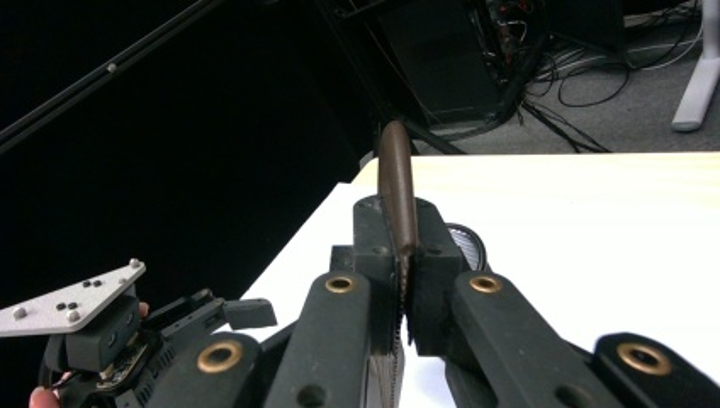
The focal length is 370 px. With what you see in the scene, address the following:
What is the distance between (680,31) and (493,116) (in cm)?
75.5

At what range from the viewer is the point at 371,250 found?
0.083 meters

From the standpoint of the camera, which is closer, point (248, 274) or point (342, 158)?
point (248, 274)

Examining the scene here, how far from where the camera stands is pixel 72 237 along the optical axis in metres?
0.990

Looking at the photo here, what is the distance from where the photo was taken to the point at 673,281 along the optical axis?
0.283 meters

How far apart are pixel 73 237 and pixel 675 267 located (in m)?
1.241

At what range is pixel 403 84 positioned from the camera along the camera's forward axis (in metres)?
1.535

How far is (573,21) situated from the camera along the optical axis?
1.586 m

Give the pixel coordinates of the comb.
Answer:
[396,174]

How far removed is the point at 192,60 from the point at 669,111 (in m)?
1.563

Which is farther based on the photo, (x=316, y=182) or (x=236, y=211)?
(x=316, y=182)

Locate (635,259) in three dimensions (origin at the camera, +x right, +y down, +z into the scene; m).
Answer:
(0.233, 0.047, 0.309)

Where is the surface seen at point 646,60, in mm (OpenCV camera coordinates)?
(1122, -558, 1431)

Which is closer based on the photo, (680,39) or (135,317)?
(135,317)

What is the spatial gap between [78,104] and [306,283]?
0.884 m

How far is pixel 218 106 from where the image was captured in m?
1.238

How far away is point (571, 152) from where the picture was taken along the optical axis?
1.313 m

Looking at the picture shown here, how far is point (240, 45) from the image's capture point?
127.2 centimetres
